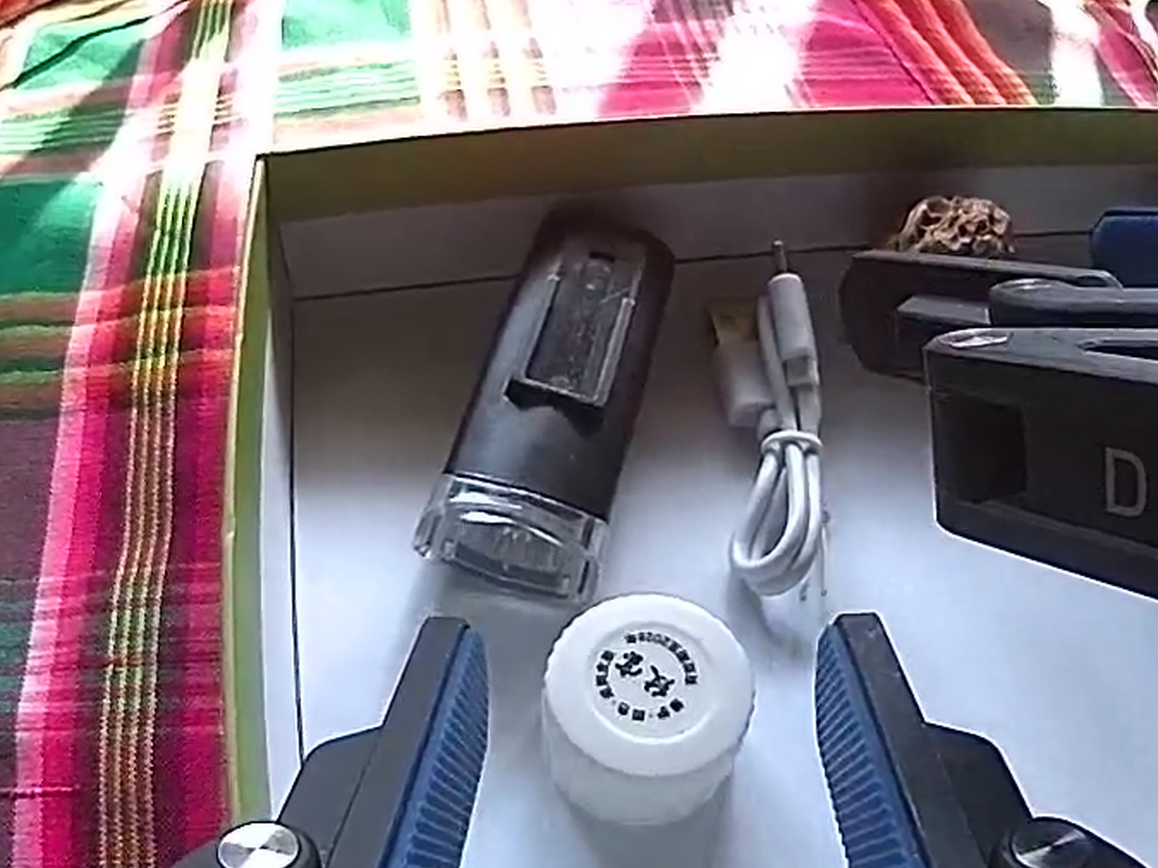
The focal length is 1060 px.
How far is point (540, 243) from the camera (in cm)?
17.8
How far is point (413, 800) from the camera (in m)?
0.089
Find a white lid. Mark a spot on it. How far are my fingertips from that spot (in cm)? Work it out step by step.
Where the fingertips would meet: at (647, 653), depth ~ 13.1 cm
White lid: at (645, 678), depth ~ 12.9 cm
Ahead = object depth - fingertip depth = 12.9 - 13.1 = -0.2 cm
Right of the fingertips ~ 0.0 cm
Down from the fingertips ~ 0.3 cm
Distance = sqrt(ahead**2 + right**2 + down**2) = sqrt((-0.2)**2 + 0.0**2 + 0.3**2) = 0.4 cm
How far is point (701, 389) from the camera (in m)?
0.184
